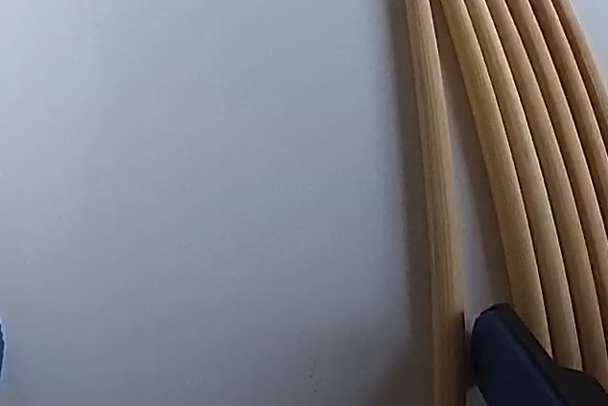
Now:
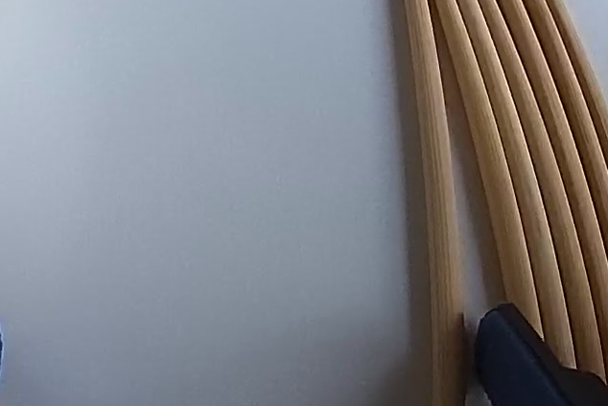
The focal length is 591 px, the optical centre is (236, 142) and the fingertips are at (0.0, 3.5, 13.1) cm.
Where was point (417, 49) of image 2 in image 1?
[413, 18]
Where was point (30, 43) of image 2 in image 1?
[28, 16]
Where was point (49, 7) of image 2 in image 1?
out of view
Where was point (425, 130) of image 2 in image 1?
[423, 108]
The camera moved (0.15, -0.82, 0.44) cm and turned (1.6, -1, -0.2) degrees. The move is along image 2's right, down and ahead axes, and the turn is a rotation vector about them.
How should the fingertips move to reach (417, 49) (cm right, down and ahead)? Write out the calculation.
In image 1: (413, 18)
Lens distortion: too large to triangulate
Estimated depth ≈ 14.7 cm
Right of the camera ≈ 4.7 cm
Down from the camera ≈ -2.4 cm
Offset = (right, down, depth) - fingertips = (4.7, -2.4, 14.7) - (0.0, 3.5, 13.1) = (4.7, -5.9, 1.6) cm
Is that point where the fingertips would close? no
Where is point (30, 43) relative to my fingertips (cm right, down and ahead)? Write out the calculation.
In image 1: (28, 16)
Lens distortion: too large to triangulate
Estimated depth ≈ 15.6 cm
Right of the camera ≈ -5.8 cm
Down from the camera ≈ -2.7 cm
Offset = (right, down, depth) - fingertips = (-5.8, -2.7, 15.6) - (0.0, 3.5, 13.1) = (-5.8, -6.2, 2.5) cm
Is that point where the fingertips would close? no
